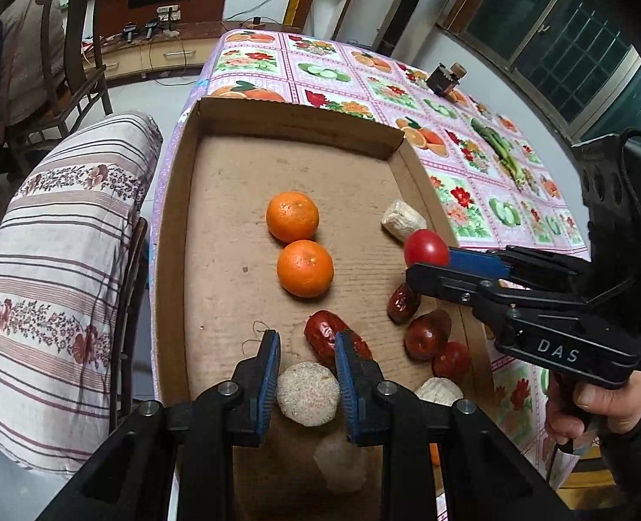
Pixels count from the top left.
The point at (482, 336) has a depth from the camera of 17.1 cm.
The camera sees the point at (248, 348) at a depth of 14.1 cm.
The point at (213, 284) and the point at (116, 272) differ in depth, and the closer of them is the point at (213, 284).
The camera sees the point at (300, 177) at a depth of 21.1 cm.
